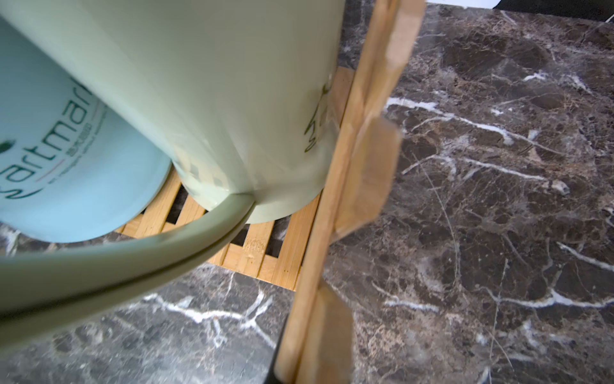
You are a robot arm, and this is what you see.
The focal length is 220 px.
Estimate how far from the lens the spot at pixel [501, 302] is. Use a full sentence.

Relative to the camera, the spot at pixel [501, 302] sits at a depth of 19.4 cm.

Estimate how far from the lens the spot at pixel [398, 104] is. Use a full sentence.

Relative to the camera, the spot at pixel [398, 104] sits at a depth of 24.2 cm.

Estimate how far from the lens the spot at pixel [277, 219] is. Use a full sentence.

Relative to the camera, the spot at pixel [277, 219] sits at a depth of 19.1 cm.

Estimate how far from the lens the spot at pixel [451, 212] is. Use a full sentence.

Relative to the camera, the spot at pixel [451, 212] sits at a depth of 21.3 cm.

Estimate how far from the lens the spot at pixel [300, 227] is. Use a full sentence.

Relative to the camera, the spot at pixel [300, 227] sits at a depth of 18.4 cm.

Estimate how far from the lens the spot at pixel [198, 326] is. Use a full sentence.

Relative to the camera, the spot at pixel [198, 326] sits at a depth of 18.7 cm.

